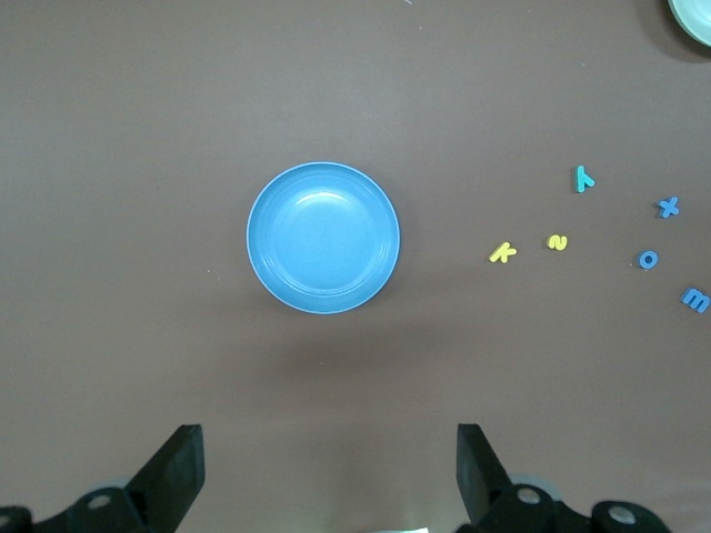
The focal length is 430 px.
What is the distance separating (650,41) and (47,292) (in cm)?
86.1

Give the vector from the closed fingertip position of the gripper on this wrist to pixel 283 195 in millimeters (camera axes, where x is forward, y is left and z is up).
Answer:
(395, 87, 160)

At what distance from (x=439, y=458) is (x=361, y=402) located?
150mm

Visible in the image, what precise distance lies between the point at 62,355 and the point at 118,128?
0.33 metres

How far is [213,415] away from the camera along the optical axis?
62.5cm

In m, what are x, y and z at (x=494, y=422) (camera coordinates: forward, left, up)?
(0.638, -0.203, -0.225)

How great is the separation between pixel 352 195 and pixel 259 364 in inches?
10.69

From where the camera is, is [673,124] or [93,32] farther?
[673,124]

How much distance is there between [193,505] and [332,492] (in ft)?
0.70

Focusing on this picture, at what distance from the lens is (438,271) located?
0.59 metres

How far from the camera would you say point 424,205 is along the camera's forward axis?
1.889ft

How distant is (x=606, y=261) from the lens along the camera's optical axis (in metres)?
0.60

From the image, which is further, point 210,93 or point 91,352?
point 91,352

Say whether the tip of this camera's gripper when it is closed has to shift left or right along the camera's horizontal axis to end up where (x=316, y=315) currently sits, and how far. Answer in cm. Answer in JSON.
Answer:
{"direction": "left", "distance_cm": 4.9}

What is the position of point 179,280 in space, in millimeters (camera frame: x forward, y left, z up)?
(586, 245, -12)

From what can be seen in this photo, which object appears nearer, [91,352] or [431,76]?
[431,76]

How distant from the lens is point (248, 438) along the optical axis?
63.3 centimetres

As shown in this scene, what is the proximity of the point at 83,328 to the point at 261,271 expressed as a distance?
0.27m

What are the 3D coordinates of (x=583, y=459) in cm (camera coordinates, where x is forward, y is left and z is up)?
(65.4, -34.5, -28.8)

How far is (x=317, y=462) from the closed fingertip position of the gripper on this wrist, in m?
0.53

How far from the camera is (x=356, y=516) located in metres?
0.66

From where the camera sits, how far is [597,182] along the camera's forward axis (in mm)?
575

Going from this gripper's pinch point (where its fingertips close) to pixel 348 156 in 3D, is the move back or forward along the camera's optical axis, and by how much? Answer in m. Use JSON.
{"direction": "forward", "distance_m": 0.397}

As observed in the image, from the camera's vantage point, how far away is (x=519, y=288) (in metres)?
0.60

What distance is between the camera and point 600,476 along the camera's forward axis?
2.168ft
